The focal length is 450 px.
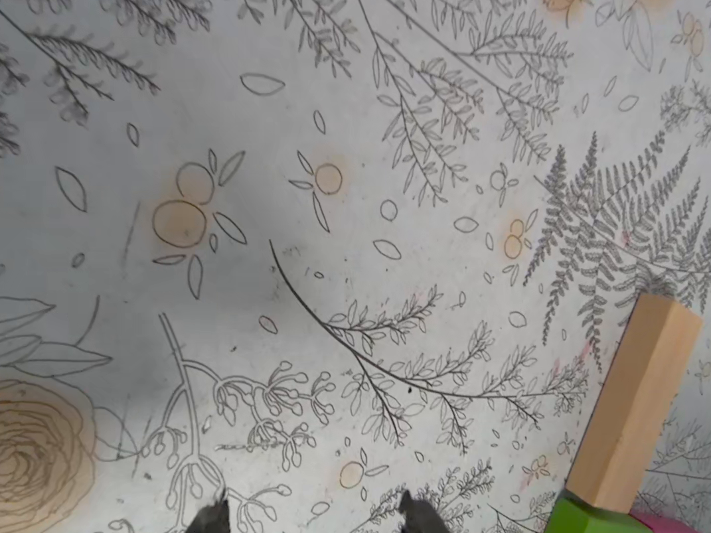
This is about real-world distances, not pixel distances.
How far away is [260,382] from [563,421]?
140mm

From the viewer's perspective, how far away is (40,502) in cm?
9.8

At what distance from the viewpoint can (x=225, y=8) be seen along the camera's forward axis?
4.04 inches

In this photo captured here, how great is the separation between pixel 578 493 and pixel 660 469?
7.9 centimetres

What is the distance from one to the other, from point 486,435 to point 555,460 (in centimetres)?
4.8

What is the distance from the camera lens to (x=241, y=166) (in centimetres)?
11.1

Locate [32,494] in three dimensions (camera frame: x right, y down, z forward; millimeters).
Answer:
(-75, 50, 97)

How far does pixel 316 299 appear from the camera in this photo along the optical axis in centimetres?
12.8

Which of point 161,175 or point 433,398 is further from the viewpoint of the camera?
point 433,398

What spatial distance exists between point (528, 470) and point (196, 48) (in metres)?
0.190

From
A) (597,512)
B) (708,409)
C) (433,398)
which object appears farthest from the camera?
(708,409)

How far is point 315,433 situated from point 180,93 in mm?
96

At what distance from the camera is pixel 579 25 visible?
166 millimetres

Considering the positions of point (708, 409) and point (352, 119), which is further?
point (708, 409)

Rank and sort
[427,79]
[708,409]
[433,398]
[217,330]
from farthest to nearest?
[708,409], [433,398], [427,79], [217,330]

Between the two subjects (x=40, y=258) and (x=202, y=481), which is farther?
(x=202, y=481)

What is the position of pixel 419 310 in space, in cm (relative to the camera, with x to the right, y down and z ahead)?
(2.0, 1.3, 14.9)

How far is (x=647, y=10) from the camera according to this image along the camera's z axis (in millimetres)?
183

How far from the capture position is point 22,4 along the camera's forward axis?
0.270ft

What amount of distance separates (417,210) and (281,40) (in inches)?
2.40

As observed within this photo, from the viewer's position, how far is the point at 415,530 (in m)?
0.087

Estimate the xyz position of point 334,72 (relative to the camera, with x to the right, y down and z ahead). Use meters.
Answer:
(-0.006, -0.049, 0.120)

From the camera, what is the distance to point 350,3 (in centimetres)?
11.9
